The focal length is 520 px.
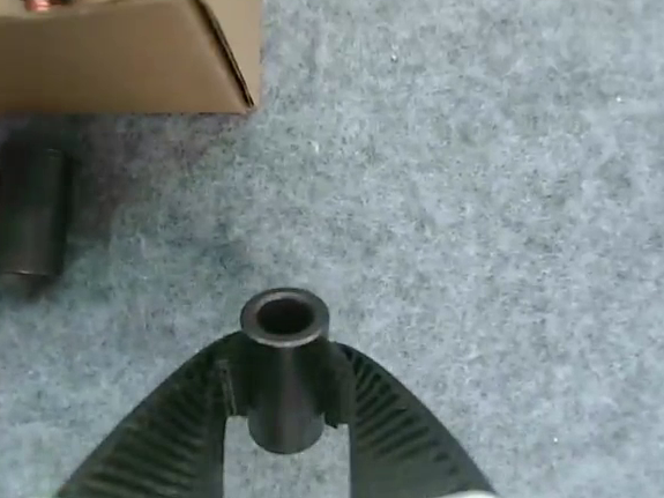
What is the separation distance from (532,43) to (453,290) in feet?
0.253

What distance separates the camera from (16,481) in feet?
0.503

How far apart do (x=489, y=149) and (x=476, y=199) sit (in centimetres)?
1.5

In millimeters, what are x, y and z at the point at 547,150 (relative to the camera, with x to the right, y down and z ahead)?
(64, -29, 153)

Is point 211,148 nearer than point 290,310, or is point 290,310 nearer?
point 290,310

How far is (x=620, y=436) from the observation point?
147 mm

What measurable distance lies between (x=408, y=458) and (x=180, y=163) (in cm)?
10.9

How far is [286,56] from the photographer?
15.8 centimetres

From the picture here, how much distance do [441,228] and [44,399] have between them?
4.99 inches

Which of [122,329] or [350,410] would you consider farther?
[122,329]

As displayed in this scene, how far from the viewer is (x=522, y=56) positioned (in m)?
0.155

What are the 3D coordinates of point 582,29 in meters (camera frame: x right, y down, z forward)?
(0.074, -0.065, 0.155)

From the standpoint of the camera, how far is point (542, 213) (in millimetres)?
152

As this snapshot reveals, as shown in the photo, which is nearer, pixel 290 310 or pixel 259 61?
pixel 290 310

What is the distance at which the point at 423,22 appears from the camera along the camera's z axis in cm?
15.7

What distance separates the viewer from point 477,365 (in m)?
0.150

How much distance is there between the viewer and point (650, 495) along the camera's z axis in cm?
14.5

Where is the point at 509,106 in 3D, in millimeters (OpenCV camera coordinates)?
(53, -42, 154)

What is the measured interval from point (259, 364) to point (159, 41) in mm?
68

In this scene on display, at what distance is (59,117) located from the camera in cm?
15.9
